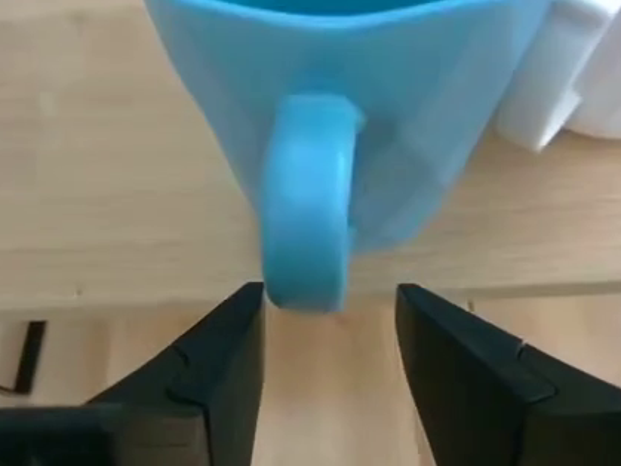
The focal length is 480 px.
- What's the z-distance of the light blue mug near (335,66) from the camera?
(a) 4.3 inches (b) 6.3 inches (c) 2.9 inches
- c
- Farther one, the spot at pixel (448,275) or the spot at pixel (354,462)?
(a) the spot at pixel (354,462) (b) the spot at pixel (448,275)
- a
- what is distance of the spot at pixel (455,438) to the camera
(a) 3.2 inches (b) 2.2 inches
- a
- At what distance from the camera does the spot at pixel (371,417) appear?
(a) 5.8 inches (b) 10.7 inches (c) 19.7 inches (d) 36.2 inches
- b
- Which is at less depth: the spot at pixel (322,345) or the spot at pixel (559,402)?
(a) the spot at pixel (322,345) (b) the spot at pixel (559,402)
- b
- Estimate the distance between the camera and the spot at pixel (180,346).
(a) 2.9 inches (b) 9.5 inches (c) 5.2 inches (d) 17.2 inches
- a
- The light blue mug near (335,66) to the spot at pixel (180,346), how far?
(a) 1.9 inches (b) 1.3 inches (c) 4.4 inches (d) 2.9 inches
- a
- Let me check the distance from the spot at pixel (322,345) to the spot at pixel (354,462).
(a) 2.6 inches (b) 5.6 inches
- a
